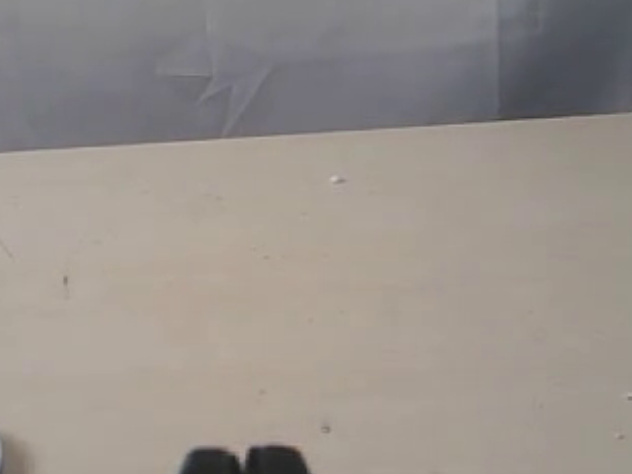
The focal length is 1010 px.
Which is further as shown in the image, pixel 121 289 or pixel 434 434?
pixel 121 289

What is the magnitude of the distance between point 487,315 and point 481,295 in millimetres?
19

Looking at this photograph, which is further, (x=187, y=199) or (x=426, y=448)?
(x=187, y=199)

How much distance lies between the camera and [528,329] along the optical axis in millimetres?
487

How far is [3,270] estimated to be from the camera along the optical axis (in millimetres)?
540

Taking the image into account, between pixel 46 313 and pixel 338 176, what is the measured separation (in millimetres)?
219

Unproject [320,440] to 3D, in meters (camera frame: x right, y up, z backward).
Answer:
(0.002, -0.084, -0.415)

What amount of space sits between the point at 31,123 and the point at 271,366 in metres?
0.443

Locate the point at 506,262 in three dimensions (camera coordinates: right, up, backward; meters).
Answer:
(0.101, -0.014, -0.544)

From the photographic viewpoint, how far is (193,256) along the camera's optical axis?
553 millimetres

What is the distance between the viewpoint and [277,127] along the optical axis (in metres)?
0.829

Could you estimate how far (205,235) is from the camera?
574 millimetres

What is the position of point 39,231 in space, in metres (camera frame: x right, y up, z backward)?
(-0.162, 0.003, -0.581)

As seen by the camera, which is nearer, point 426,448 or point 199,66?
point 426,448

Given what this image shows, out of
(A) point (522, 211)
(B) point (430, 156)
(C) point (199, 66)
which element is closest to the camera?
(A) point (522, 211)

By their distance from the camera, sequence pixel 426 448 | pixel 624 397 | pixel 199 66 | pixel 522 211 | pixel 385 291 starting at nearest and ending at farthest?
pixel 426 448, pixel 624 397, pixel 385 291, pixel 522 211, pixel 199 66

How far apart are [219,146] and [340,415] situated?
11.94 inches

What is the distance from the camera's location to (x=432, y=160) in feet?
2.167

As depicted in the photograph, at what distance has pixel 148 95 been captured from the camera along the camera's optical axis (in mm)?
809

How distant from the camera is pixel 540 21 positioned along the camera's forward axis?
0.795 meters

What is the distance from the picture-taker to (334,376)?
0.454 m

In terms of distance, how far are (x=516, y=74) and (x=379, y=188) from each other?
9.74 inches

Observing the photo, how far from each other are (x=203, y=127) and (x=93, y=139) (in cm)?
9.3
